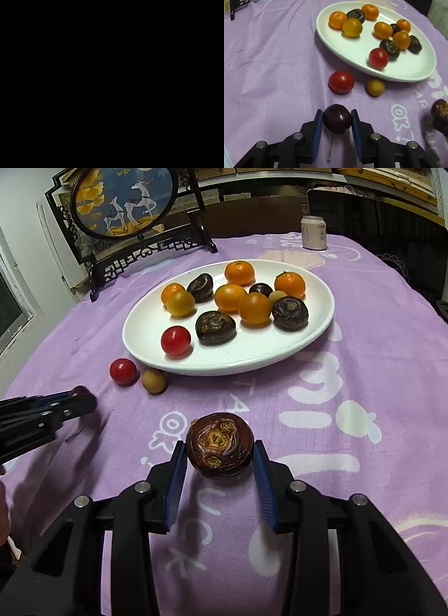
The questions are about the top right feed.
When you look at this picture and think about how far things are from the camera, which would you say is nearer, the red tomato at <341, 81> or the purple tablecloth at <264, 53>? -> red tomato
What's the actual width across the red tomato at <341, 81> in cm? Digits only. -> 3.3
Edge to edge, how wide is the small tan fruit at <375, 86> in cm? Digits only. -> 2.5
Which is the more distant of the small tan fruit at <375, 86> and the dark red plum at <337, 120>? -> small tan fruit
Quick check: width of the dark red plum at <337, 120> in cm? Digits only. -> 2.6
